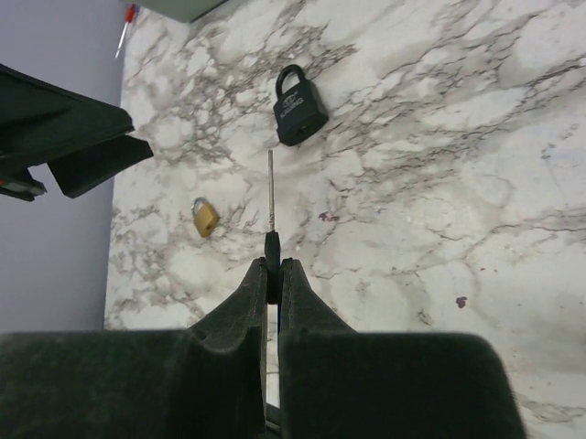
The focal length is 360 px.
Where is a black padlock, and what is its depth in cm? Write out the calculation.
Location: (299, 110)
Endpoints: (274, 112), (318, 93)
Size in pixels = sqrt((318 - 274)^2 + (112 - 93)^2) = 48 px
Real size: about 5.3 cm
Depth = focal length * real size / size in pixels = 360 * 5.3 / 48 = 39.8 cm
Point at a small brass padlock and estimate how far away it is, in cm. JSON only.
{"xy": [206, 219], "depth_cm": 47.9}
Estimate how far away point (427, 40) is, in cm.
31.2
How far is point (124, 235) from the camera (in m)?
0.662
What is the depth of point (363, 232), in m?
0.338
